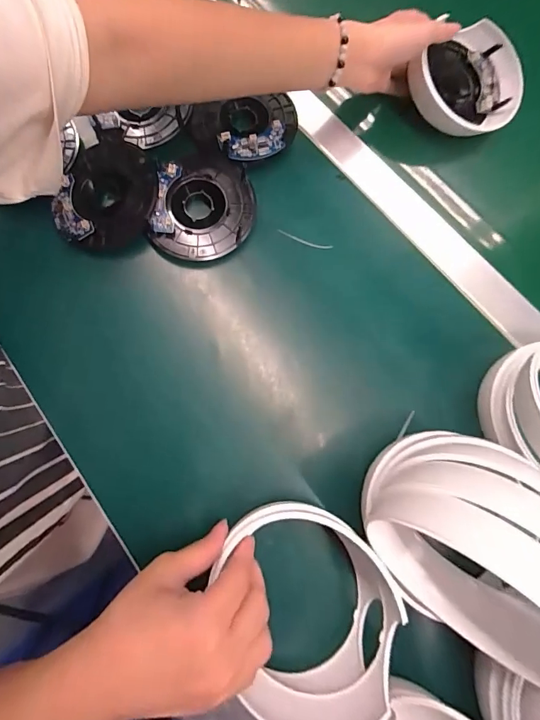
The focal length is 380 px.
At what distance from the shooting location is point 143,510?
323 millimetres

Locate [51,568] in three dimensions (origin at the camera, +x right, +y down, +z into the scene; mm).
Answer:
(-201, 178, 364)

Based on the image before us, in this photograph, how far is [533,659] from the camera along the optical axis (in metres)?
0.287

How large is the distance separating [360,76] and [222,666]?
419 mm

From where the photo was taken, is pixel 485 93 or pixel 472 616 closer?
pixel 472 616

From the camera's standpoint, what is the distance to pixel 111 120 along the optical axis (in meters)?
0.299

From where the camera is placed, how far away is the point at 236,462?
1.150 feet

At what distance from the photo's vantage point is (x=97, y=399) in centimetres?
33.2

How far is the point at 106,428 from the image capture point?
33.2 cm

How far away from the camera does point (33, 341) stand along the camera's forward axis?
0.304 metres

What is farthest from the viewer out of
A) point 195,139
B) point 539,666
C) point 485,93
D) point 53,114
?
point 485,93

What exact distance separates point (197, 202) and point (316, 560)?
12.00 inches

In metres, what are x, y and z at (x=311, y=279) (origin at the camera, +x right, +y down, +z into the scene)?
(0.033, -0.078, 0.349)

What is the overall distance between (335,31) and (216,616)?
39.6cm

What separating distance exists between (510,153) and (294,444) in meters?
0.769

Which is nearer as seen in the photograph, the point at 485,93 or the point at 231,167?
the point at 231,167

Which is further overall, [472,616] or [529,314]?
[529,314]

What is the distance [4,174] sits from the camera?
209mm

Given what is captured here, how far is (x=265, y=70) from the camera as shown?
24.7 cm

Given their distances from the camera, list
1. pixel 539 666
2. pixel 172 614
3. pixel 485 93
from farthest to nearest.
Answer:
pixel 485 93 > pixel 539 666 > pixel 172 614

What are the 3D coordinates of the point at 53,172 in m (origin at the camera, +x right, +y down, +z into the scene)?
(-0.149, -0.128, 0.221)

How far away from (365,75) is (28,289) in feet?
1.134

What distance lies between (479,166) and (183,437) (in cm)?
82.2
